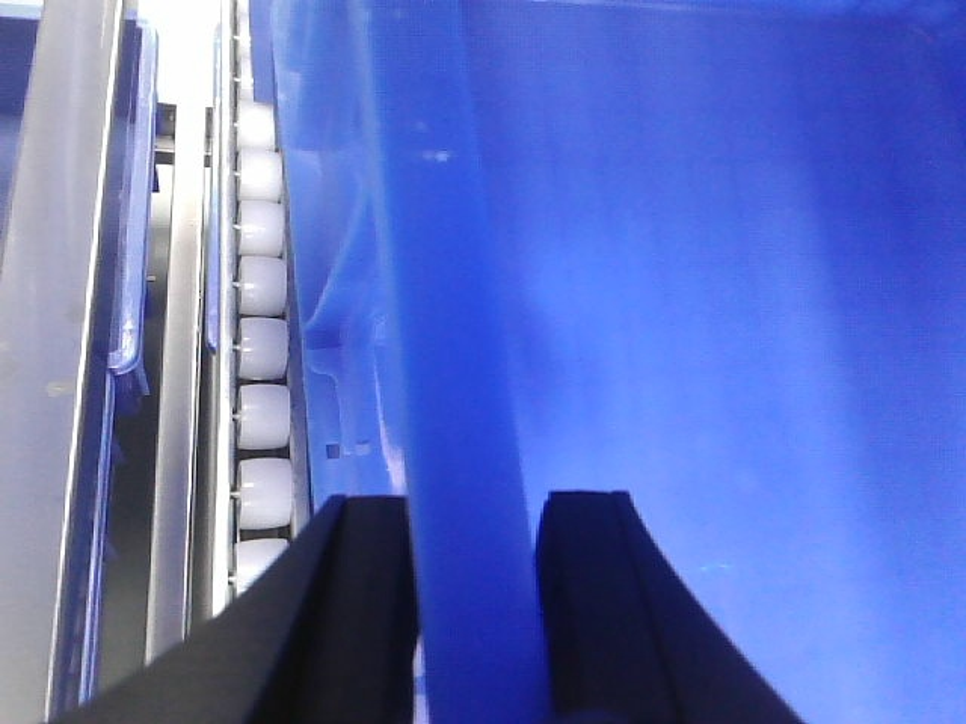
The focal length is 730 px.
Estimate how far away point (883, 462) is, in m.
0.302
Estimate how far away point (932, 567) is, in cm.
30.2
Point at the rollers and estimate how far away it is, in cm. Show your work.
Position in the image: (260, 347)
Opposite edges: (262, 319), (262, 380)
Span in the image = 380 - 319 = 61 px
Physical span: about 3.0 cm
Distance from the camera = focal length * physical span / span in the image = 730 * 3.0 / 61 = 35.9 cm
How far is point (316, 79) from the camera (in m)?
0.212
